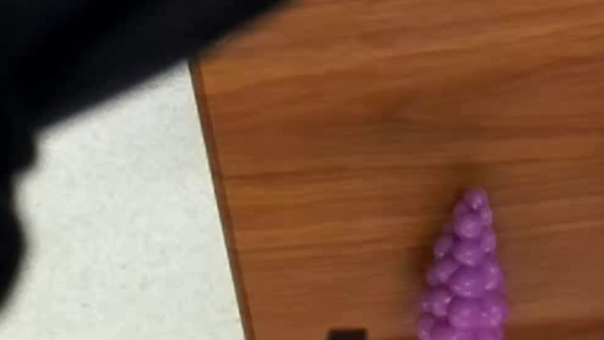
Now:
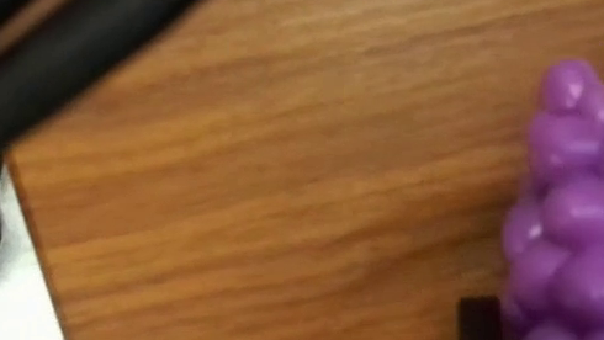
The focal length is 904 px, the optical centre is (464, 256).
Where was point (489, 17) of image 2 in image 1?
[450, 167]
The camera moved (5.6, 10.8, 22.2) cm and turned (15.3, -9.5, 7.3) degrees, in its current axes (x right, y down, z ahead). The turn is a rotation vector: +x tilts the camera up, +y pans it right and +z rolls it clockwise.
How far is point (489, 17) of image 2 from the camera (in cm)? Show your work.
Same point in image 1: (450, 167)
Lens distortion: small
With the camera's turn undone = (450, 167) rotated by (-15.3, 9.5, -7.3) degrees = (606, 403)
Parallax in y = 403 - 17 = 386 px
Pixels from centre = 403 - 256 = 147 px
Depth = (focal length * move down - pixels from centre * move ahead) / parallax = (904 * 10.8 - 147 * 22.2) / 386 = (9763.2 - 3263.4) / 386 = 6499.8 / 386 = 16.8 cm
